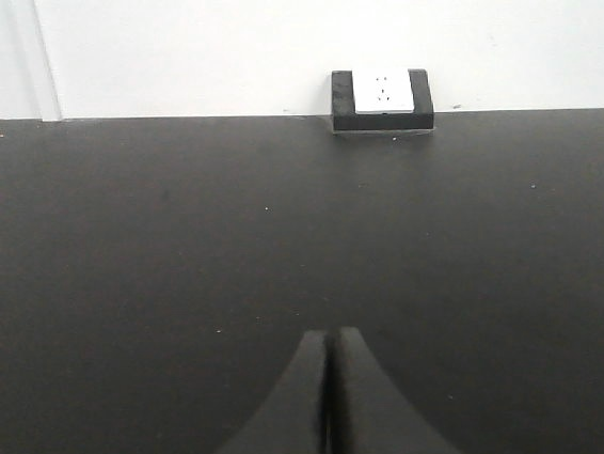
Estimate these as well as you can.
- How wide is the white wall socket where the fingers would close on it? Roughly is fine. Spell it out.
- eighty-six millimetres
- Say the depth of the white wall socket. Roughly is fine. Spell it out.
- seven hundred seventy-nine millimetres
